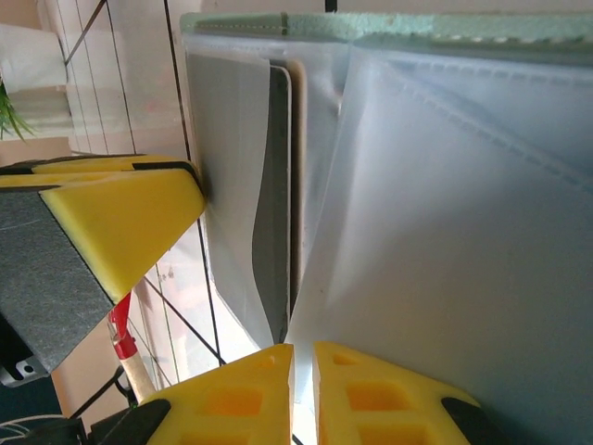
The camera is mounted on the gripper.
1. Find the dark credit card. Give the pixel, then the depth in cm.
<275, 213>, 10.4 cm
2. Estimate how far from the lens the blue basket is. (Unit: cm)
can't see any blue basket
